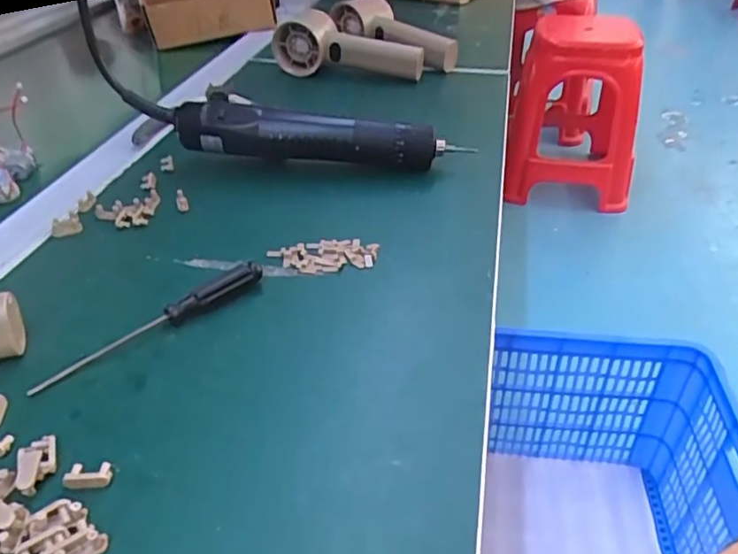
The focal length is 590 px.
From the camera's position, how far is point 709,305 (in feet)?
4.628

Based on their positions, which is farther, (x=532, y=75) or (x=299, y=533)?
(x=532, y=75)

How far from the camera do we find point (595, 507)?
1.006m

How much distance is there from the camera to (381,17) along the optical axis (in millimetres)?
674

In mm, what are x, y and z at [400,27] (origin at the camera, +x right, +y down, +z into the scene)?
(35, -278, 661)

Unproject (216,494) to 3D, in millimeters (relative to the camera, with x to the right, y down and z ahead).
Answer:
(-65, 92, 252)

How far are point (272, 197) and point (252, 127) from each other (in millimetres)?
56

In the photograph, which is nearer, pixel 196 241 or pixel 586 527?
pixel 196 241

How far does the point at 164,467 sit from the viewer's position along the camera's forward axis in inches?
10.34

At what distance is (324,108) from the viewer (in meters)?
0.680

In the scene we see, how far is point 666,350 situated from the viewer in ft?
2.936

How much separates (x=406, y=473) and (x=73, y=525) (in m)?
0.136

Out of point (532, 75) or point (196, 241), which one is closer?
point (196, 241)

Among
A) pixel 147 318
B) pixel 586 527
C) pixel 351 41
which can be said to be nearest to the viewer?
pixel 147 318

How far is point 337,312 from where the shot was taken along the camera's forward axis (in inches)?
13.54

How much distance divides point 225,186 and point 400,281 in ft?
0.576

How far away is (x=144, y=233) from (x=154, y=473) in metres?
0.193

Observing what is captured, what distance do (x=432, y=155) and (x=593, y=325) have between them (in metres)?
1.253

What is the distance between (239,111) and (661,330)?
1.258 m

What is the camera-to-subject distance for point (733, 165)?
75.71 inches

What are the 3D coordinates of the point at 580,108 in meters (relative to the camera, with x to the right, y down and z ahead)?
(0.713, -0.568, 1.988)

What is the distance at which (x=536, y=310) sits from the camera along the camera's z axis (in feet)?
5.573

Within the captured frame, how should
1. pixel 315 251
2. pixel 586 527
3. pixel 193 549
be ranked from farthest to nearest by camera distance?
pixel 586 527 → pixel 315 251 → pixel 193 549
